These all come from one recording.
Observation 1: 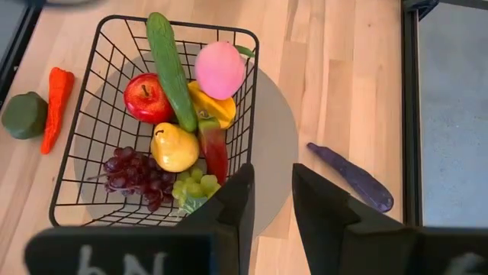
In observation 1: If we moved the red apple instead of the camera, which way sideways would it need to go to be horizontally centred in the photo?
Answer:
Right
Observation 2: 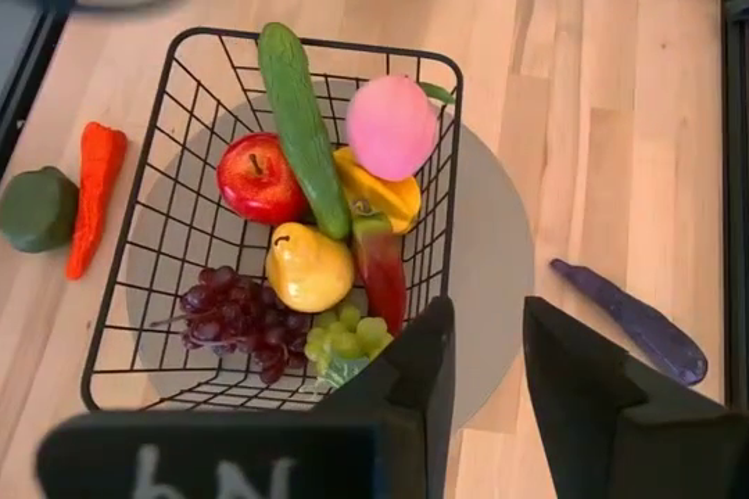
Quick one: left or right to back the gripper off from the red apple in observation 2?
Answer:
Right
